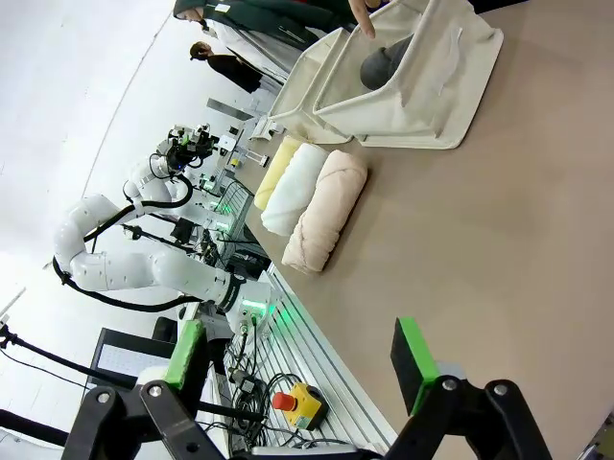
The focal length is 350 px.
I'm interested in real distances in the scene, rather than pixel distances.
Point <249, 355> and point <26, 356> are 2.870 m apart.
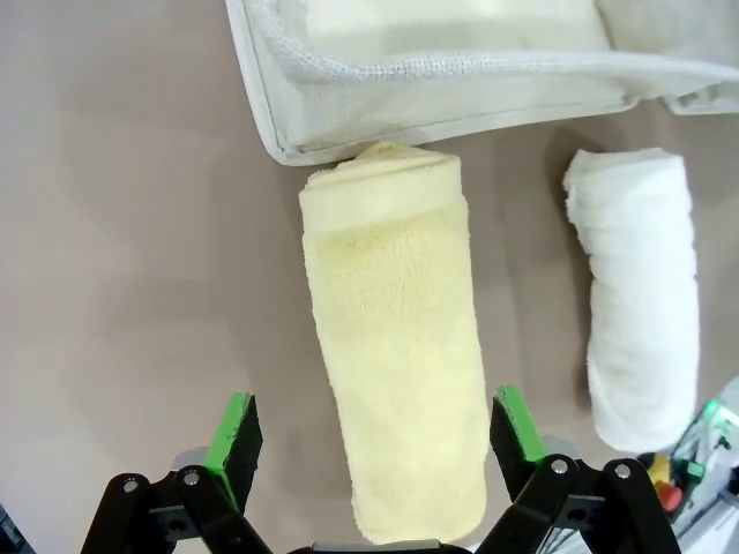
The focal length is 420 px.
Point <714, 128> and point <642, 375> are 0.284 m apart.
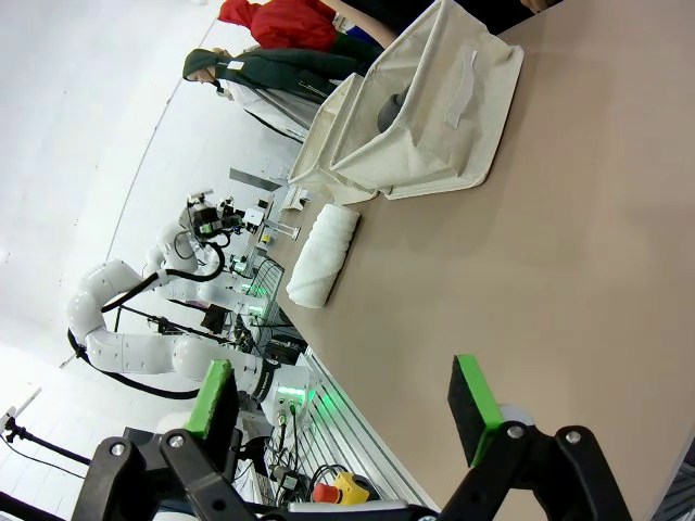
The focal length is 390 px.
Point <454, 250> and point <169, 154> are 4.522 m apart.
